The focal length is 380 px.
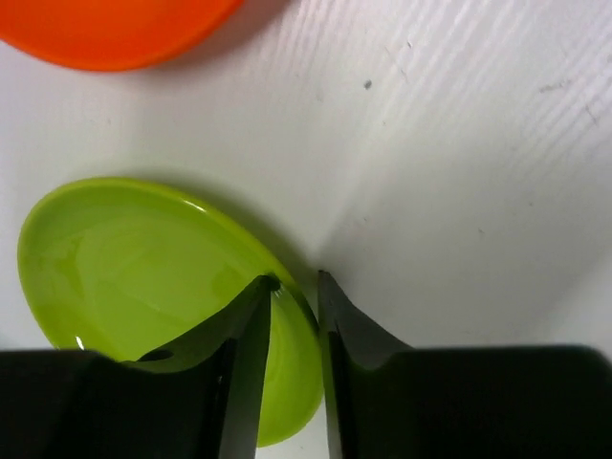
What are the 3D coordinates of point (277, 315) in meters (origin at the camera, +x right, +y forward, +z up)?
(-0.013, 0.159, -0.035)

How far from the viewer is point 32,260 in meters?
0.185

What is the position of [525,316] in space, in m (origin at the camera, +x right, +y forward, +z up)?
(0.077, 0.133, -0.030)

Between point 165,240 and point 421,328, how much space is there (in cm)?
10.9

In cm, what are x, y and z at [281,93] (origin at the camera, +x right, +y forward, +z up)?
(-0.8, 12.0, 4.4)

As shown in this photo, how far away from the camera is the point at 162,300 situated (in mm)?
178

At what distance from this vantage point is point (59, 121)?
14.9 centimetres

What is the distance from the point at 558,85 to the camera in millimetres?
99

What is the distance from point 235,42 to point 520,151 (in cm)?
9.2

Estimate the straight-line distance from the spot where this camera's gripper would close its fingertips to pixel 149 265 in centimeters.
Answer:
6.8

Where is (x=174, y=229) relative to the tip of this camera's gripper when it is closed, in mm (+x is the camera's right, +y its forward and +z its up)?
(-49, 4, 20)

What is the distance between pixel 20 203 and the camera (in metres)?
0.178

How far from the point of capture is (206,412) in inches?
2.40

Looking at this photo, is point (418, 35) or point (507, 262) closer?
point (418, 35)

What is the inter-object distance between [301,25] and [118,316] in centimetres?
16.6

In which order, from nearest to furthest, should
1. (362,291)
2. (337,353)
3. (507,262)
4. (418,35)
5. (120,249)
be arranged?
(337,353)
(418,35)
(507,262)
(362,291)
(120,249)

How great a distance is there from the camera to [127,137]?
144 millimetres

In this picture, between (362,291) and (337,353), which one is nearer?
(337,353)

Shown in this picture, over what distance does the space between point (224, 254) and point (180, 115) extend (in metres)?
0.055

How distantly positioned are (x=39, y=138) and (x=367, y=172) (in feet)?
0.449

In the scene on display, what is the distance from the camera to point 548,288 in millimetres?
126

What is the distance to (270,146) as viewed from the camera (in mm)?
130

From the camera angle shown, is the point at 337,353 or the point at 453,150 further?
the point at 453,150

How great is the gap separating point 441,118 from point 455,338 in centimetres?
8.4

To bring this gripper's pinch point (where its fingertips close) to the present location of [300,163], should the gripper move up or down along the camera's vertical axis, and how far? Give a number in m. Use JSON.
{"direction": "up", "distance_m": 0.043}

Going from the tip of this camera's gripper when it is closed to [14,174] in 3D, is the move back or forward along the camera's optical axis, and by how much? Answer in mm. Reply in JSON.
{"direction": "forward", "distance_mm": 21}

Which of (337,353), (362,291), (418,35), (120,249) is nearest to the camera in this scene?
(337,353)
